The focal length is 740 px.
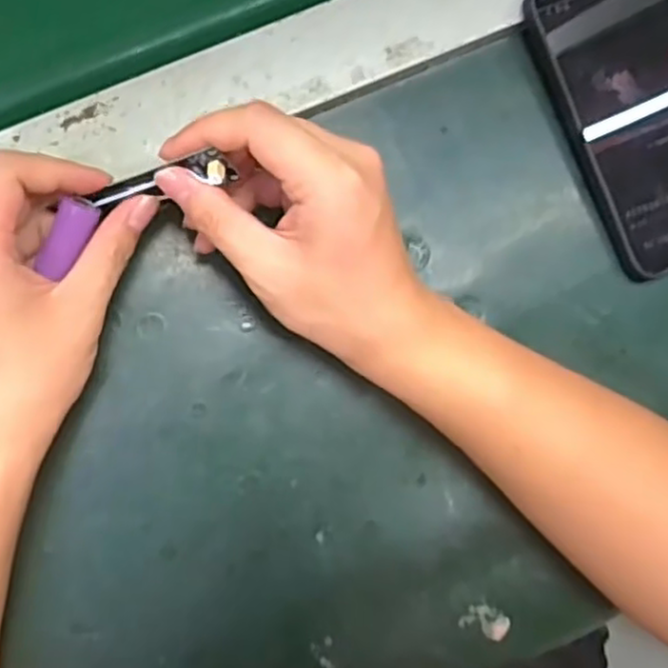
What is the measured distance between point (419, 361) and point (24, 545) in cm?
21.2

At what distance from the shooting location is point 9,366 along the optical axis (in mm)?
294

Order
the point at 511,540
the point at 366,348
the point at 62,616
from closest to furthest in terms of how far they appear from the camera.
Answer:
the point at 366,348 → the point at 62,616 → the point at 511,540

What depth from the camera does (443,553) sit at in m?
0.393

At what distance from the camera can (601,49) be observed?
1.281 feet

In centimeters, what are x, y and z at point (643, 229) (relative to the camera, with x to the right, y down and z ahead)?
(15.9, -5.5, 39.6)

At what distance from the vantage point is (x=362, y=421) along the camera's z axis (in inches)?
15.25

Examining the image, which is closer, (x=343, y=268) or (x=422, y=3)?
(x=343, y=268)

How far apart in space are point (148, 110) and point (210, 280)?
9.2 cm

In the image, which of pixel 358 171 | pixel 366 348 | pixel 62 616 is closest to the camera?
pixel 358 171

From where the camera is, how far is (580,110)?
394 mm

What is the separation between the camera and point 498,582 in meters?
0.401

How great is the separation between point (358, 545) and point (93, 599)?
0.133 meters

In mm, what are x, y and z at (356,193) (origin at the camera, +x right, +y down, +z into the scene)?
(8, -57, 294)

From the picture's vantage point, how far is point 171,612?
1.215ft

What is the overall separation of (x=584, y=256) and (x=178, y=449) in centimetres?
23.5

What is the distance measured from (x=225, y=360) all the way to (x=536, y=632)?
0.212 m

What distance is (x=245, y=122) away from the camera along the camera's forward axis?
0.287 metres

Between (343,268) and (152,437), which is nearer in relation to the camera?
(343,268)

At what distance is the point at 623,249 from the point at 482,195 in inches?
3.00

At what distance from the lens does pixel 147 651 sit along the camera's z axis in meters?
0.368

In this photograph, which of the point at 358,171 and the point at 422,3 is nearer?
the point at 358,171

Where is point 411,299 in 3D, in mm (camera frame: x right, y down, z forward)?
(33, -16, 324)
